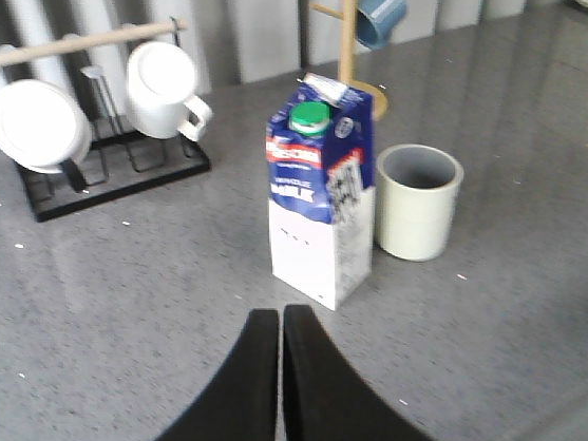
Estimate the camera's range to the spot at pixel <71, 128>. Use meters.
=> I'd say 0.527 m.
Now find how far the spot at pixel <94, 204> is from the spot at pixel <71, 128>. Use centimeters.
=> Just about 12.6 cm.
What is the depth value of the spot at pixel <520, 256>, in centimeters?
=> It's 55.7 cm away.
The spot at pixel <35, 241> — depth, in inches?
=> 23.0 in from the camera.
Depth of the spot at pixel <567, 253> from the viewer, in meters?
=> About 0.559 m.
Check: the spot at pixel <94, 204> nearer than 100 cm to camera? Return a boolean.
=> true
